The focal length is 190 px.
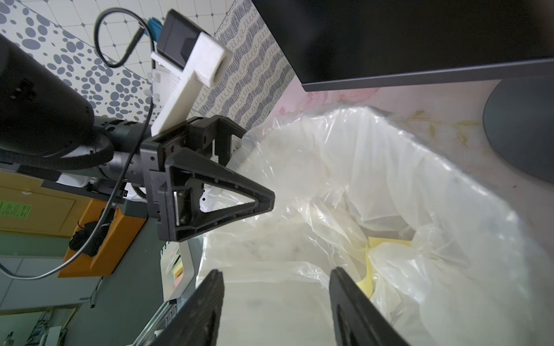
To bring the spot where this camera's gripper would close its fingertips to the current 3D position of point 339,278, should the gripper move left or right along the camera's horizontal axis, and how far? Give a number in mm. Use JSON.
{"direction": "right", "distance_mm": 28}

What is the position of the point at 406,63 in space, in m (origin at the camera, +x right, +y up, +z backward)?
(0.137, 0.104, -0.201)

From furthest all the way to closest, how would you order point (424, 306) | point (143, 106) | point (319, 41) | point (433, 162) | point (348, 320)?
1. point (143, 106)
2. point (319, 41)
3. point (424, 306)
4. point (433, 162)
5. point (348, 320)

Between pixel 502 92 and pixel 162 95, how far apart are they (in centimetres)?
46.9

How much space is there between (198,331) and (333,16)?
0.841 feet

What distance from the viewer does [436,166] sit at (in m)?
0.097

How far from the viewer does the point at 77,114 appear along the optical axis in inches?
5.40

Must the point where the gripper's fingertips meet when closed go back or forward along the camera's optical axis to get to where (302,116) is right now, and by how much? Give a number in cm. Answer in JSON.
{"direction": "forward", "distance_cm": 6.4}

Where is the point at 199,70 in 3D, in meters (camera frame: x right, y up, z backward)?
(-0.055, 0.069, -0.144)

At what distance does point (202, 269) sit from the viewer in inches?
7.61

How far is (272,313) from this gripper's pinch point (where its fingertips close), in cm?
13.8

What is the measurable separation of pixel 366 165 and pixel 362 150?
16mm

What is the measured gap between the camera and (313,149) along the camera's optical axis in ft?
0.592

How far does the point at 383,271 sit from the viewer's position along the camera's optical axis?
18.9 cm

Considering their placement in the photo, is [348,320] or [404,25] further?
[404,25]

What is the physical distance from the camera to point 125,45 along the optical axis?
479 millimetres

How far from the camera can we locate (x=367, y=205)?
0.694ft

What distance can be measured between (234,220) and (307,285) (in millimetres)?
127

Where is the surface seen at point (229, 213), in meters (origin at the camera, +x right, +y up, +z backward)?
(-0.037, -0.033, -0.160)

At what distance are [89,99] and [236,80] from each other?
39.8 cm

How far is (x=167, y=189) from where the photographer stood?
14.0 cm

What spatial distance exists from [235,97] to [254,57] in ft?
0.447

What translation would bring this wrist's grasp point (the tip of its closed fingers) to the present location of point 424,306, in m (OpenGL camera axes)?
(0.099, -0.033, -0.033)

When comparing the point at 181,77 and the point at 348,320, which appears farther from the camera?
the point at 181,77

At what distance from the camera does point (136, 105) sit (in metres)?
0.552

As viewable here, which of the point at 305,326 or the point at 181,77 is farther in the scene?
the point at 305,326

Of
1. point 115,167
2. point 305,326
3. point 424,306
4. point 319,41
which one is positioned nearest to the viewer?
point 424,306
